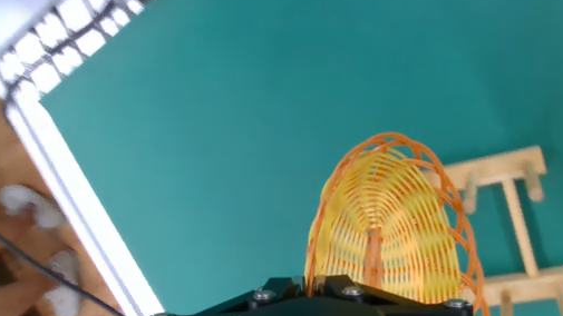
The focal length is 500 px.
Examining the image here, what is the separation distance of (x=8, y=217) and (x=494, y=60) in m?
1.87

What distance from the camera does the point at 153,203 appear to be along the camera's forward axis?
1.914 feet

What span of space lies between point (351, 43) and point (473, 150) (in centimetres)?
14.6

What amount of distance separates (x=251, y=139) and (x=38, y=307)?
1.86m

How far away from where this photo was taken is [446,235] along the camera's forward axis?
9.95 inches

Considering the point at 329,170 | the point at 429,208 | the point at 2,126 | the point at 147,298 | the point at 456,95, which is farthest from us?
the point at 2,126

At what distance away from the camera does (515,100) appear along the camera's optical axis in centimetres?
41.6

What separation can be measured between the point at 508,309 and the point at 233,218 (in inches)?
11.17

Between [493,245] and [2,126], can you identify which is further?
[2,126]

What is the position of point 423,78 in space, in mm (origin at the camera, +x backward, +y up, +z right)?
(-442, 71, 126)

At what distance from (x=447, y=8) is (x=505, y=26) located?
5.0cm

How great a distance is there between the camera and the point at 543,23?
0.40m

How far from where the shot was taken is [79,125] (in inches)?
23.60

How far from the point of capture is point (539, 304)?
445mm

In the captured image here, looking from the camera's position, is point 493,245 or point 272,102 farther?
point 272,102

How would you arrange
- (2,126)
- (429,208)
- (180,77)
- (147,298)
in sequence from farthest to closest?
(2,126) > (147,298) > (180,77) > (429,208)

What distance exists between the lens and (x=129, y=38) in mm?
550

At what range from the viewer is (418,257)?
0.844 feet

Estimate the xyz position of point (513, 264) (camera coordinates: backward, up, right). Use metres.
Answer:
(-0.446, -0.096, 0.210)

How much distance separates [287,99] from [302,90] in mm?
19

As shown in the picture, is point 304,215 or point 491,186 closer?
point 491,186

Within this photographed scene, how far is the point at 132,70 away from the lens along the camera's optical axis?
21.93 inches

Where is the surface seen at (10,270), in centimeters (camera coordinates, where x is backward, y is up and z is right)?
(-197.5, -42.6, -101.7)
